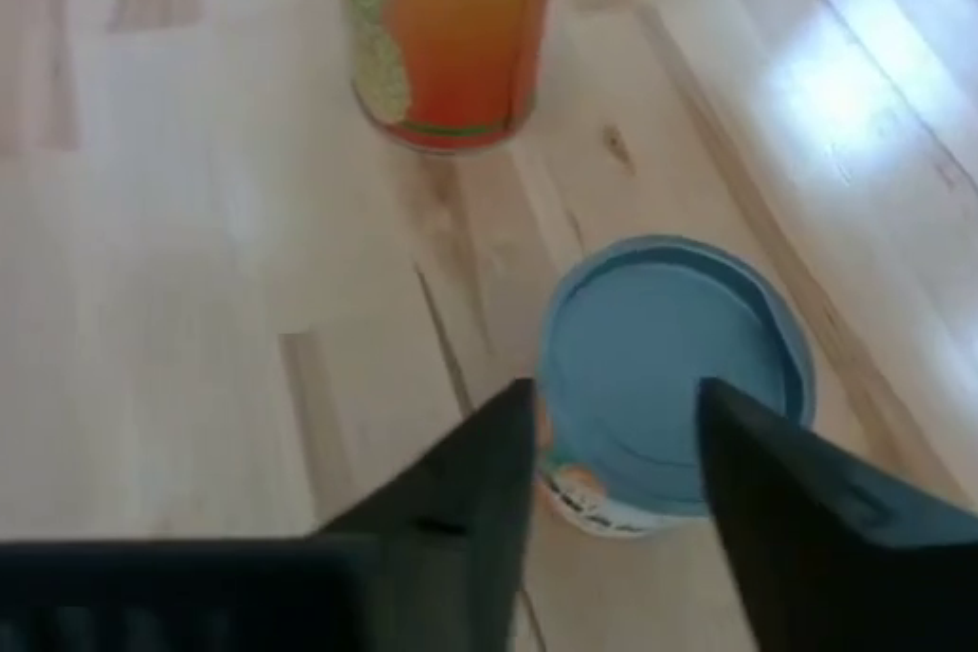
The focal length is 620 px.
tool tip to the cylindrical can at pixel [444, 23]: 12.2cm
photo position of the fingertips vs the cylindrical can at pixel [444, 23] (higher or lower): lower
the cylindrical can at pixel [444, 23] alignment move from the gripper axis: 4.6cm left, then 7.0cm up
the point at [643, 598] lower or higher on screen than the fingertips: lower
